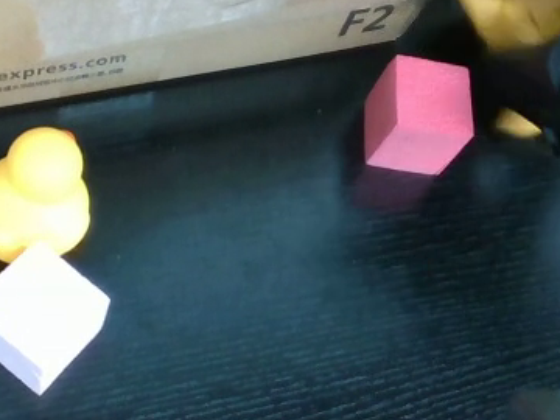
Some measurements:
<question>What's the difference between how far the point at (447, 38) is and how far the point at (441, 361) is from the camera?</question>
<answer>3.6 in</answer>
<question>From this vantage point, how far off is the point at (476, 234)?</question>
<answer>17.6 in</answer>
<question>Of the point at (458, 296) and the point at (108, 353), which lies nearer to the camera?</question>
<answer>the point at (108, 353)</answer>
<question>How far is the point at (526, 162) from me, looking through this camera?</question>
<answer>18.7 in</answer>
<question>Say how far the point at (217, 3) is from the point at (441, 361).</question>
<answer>7.0 in</answer>
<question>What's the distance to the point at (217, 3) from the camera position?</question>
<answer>15.2 in</answer>
